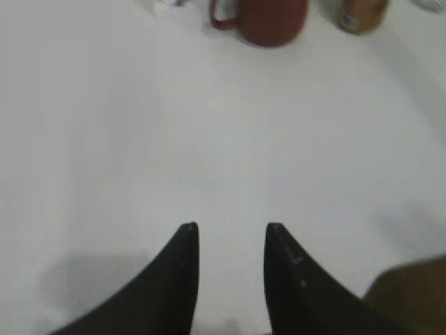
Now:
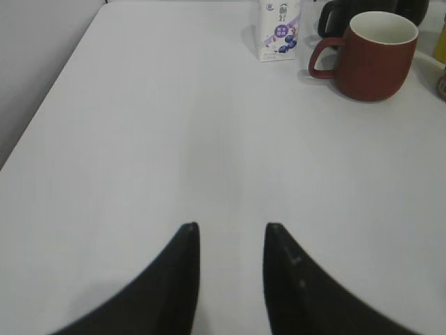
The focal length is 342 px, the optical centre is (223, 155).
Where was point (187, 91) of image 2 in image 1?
[82, 67]
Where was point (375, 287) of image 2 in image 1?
[311, 234]
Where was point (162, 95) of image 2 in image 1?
[53, 78]
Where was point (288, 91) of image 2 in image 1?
[195, 49]
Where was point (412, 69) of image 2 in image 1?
[312, 3]
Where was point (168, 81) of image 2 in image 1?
[56, 60]
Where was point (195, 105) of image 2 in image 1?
[95, 83]
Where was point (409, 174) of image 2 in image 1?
[325, 115]
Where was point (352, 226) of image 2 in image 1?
[281, 179]
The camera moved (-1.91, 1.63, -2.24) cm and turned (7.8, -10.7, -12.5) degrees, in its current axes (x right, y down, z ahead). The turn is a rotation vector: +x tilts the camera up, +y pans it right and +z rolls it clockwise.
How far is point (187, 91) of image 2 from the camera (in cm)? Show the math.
Same point in image 1: (82, 67)
Lens distortion: small
Corrected for the turn = (82, 67) rotated by (-7.8, 10.7, 12.5) degrees = (170, 99)
Parallax in x = 170 − 187 = -17 px
Pixels from centre = 170 − 223 = -53 px
Depth = (focal length × move right − pixels from centre × move ahead) / parallax = (342 × (-1.91) − (-53) × (-2.24)) / (-17) = (-653.22 − 118.72) / (-17) = -771.94 / (-17) = 45.4 cm
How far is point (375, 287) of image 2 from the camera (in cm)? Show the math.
Same point in image 1: (311, 234)
Lens distortion: small
Corrected for the turn = (311, 234) rotated by (-7.8, 10.7, 12.5) degrees = (362, 319)
Parallax in y = 319 − 287 = 32 px
Pixels from centre = 319 − 155 = 164 px
Depth = (focal length × move down − pixels from centre × move ahead) / parallax = (342 × 1.63 − 164 × (-2.24)) / 32 = (557.46 − (-367.36)) / 32 = 924.82 / 32 = 28.9 cm
